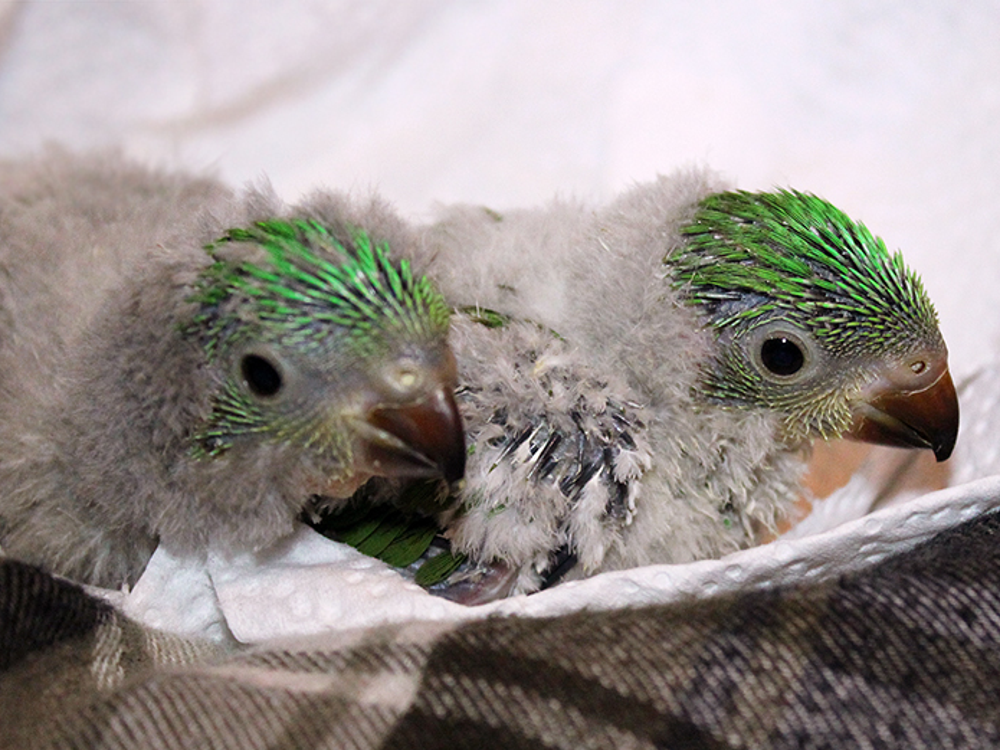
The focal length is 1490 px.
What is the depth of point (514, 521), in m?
0.163
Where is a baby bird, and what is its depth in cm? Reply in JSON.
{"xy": [664, 376], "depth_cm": 16.9}
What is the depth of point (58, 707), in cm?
13.5
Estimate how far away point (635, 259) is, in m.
0.170
